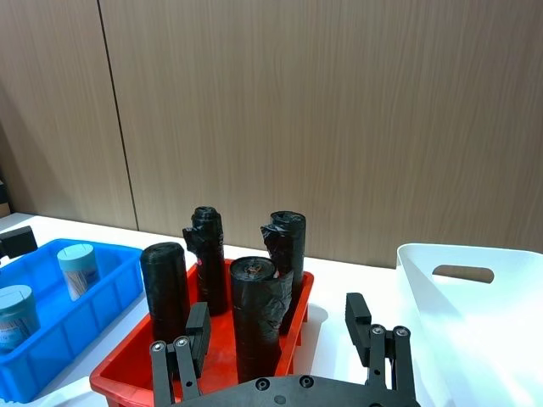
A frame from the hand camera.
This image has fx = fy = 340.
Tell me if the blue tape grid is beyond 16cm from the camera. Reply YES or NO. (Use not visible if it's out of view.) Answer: not visible
Compared to point (170, 270), how much farther from the lens is point (385, 159), in cm? Leave out the unit. Answer: 20.1
Is there a blue box in view? Reply YES or NO. Answer: YES
